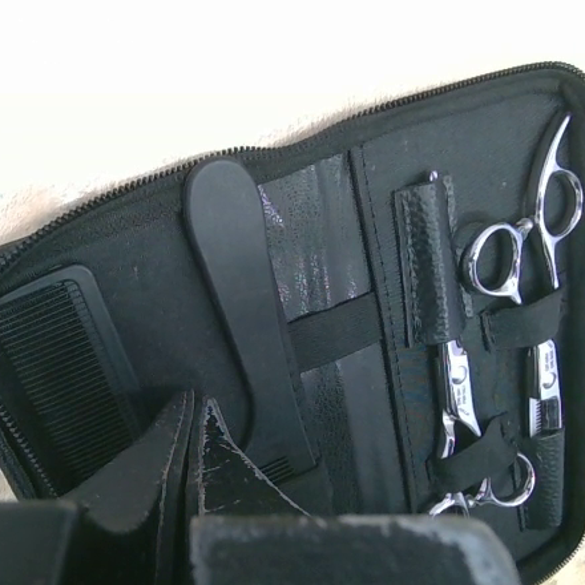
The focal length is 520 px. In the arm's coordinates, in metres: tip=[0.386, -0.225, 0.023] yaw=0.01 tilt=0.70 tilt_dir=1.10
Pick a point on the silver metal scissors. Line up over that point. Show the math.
Silver metal scissors: pixel (520, 232)
Spot straight below the gripper: (190, 405)
Offset right in the picture ≈ 0.116 m
Offset up in the picture ≈ 0.049 m
Picture right, in the arm's axes = (cos(yaw), sin(yaw)) = (cos(0.01), sin(0.01)) = (1.000, 0.010)
Picture up, in the arm's axes = (-sin(yaw), cos(yaw)) = (-0.010, 1.000)
Move = offset right · picture right + offset up · picture up = 0.116 · (1.000, 0.010) + 0.049 · (-0.010, 1.000) = (0.116, 0.050) m
Goal = tip + move = (0.386, -0.225) + (0.116, 0.050) = (0.502, -0.175) m
Distance to move = √(0.116² + 0.050²) = 0.126 m
Lined up already (within 0.02 m)? 0.126 ≥ 0.02, so no
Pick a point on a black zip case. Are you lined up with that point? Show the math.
Black zip case: pixel (289, 293)
Spot straight below the gripper: (190, 405)
Offset right in the picture ≈ 0.032 m
Offset up in the picture ≈ 0.031 m
Picture right, in the arm's axes = (cos(yaw), sin(yaw)) = (cos(0.01), sin(0.01)) = (1.000, 0.010)
Picture up, in the arm's axes = (-sin(yaw), cos(yaw)) = (-0.010, 1.000)
Move = offset right · picture right + offset up · picture up = 0.032 · (1.000, 0.010) + 0.031 · (-0.010, 1.000) = (0.032, 0.031) m
Goal = tip + move = (0.386, -0.225) + (0.032, 0.031) = (0.418, -0.194) m
Distance to move = √(0.032² + 0.031²) = 0.045 m
Lined up (within 0.02 m)? 0.045 ≥ 0.02, so no
